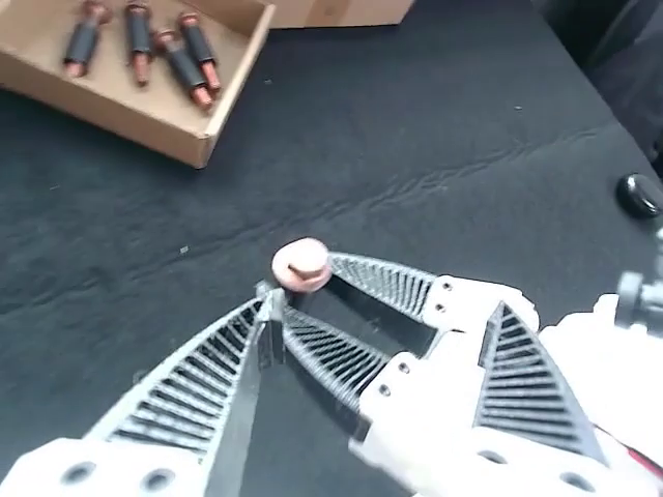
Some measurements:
Find which of pixel column 18, row 173 and pixel column 284, row 101 lies farther from the camera. Reply in plain English.
Pixel column 284, row 101 is further.
Compared with pixel column 84, row 374, is pixel column 189, row 450 closer to the camera? (Y/N)
Y
In terms of distance to the camera, which is greater: pixel column 146, row 343 or pixel column 447, row 187? Reply in plain English.
Pixel column 447, row 187 sits farther back.
How far is pixel column 146, row 343 from pixel column 18, row 173? Measure in mm. Reply in plain English.
It comes to 140 millimetres.
i need the depth for pixel column 615, row 237
Measure in mm. Reply in plain English.
Pixel column 615, row 237 sits about 535 millimetres away.
